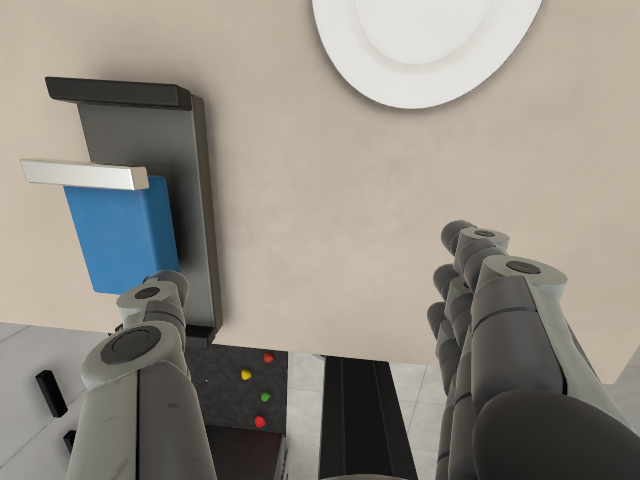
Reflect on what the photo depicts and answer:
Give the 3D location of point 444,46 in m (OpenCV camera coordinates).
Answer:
(0.152, -0.236, 0.289)

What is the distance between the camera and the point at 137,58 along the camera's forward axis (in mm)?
319

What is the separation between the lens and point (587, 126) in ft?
1.02

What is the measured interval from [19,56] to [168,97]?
0.856 ft

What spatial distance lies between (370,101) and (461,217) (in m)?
0.22

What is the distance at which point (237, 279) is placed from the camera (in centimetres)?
42.4

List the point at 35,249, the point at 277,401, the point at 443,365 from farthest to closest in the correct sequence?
the point at 277,401
the point at 35,249
the point at 443,365

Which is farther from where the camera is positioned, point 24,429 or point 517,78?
point 24,429

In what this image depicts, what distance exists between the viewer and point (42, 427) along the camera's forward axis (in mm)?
1089

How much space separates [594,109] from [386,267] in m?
0.34

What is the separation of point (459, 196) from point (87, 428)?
0.41 metres

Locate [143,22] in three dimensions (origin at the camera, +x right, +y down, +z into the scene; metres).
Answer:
(-0.226, -0.279, 0.305)

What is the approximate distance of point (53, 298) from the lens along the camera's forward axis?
465 millimetres

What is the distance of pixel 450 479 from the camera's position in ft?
0.20

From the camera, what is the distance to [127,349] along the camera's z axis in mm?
82

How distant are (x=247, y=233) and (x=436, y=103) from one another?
1.071 ft

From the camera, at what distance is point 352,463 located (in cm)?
55.0

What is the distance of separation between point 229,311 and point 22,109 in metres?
0.43

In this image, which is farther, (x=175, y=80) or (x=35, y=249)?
(x=35, y=249)

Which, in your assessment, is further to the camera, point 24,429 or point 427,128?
point 24,429

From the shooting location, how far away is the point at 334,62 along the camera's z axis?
0.966 ft

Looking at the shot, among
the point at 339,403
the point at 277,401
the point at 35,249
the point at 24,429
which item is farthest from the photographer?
the point at 277,401

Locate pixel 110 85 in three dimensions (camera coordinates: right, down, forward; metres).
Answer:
(-0.240, -0.177, 0.273)
